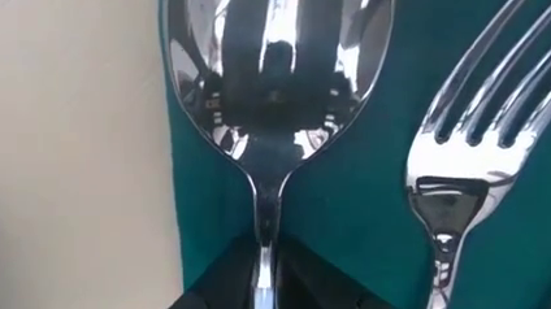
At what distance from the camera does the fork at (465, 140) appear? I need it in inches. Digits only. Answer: 3.9
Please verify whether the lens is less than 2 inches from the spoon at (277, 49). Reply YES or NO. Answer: NO
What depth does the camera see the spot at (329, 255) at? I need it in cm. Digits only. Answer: 10.8
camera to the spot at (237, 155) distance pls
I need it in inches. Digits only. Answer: 3.7
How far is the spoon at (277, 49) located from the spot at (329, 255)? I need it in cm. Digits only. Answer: 5.3
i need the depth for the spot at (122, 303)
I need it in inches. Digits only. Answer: 4.7
